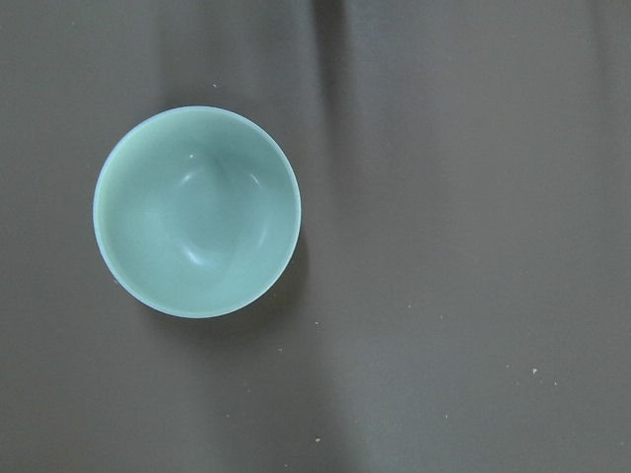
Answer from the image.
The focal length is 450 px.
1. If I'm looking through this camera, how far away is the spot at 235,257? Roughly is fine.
34 centimeters
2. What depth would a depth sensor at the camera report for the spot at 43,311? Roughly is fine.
35 centimeters
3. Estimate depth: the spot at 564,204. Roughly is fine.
33 centimeters
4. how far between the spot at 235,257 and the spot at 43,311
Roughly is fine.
16 centimeters
